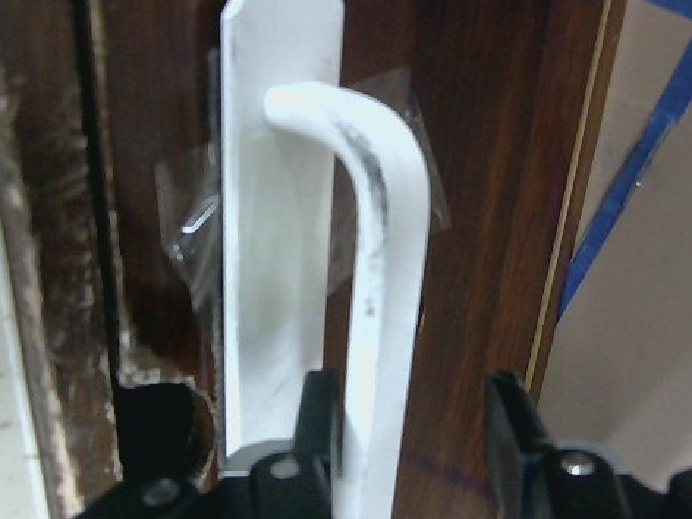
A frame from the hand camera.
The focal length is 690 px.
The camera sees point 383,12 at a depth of 150 millimetres.
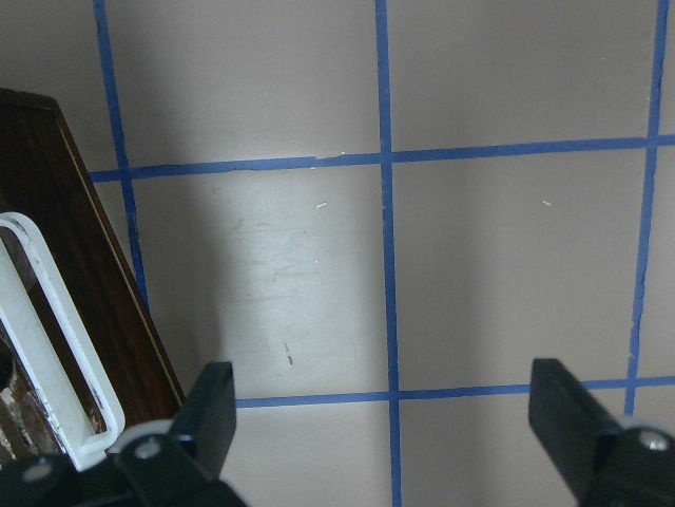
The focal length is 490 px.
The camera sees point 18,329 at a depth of 299 millimetres.
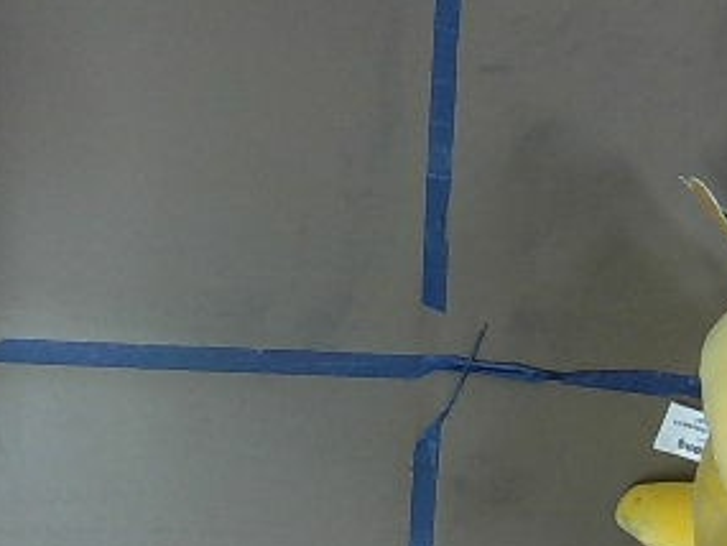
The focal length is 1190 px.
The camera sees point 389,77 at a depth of 473 millimetres.
